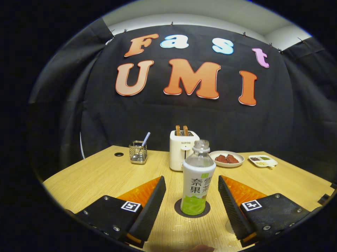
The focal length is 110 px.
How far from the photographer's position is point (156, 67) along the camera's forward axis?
64.8 cm

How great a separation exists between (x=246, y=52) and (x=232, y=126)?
73.7 cm

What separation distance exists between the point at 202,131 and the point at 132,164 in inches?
16.91

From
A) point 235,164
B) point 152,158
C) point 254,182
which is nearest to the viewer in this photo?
point 254,182

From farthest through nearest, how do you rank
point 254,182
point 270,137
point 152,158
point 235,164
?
1. point 270,137
2. point 152,158
3. point 235,164
4. point 254,182

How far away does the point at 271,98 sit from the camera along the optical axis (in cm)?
58.3

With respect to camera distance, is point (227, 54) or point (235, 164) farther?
point (227, 54)

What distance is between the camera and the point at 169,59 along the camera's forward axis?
639 mm

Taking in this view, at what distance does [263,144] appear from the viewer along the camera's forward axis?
617mm

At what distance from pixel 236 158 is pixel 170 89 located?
0.561m

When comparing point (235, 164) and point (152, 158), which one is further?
point (152, 158)

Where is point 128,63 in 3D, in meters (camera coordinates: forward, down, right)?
(0.683, -0.513, -0.317)

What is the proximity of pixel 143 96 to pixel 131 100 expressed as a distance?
8.5 cm

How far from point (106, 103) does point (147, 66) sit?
39.3 cm

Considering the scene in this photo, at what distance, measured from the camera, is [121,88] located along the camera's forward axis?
69.1cm

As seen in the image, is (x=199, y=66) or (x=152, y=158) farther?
(x=199, y=66)

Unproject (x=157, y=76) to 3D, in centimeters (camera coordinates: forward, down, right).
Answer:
(64.6, -34.6, -7.9)

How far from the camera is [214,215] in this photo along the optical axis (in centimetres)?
15.4

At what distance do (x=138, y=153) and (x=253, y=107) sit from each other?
2.488 feet

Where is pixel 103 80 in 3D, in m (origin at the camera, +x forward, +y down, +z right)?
(0.711, -0.398, -0.518)

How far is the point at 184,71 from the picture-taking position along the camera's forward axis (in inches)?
24.49

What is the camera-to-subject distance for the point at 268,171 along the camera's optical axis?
0.296 metres

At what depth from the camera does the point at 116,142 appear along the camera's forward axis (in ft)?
2.441
